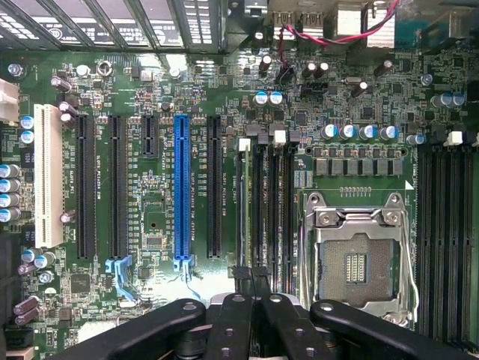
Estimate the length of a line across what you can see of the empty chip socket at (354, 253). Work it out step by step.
Physical size ≈ 6.6 cm
Endpoints: (312, 259), (406, 247)
Size in pixels = √((406 - 312)² + (259 - 247)²) = 95 px
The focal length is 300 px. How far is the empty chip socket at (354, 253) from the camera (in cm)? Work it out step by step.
Depth = focal length × physical size / size in pixels = 300 × 6.6 / 95 = 20.8 cm
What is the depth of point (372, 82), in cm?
20.0
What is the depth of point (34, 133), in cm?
17.4
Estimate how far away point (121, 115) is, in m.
0.190
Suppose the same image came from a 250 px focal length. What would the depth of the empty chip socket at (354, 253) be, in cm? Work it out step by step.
Depth = focal length × physical size / size in pixels = 250 × 6.6 / 95 = 17.4 cm
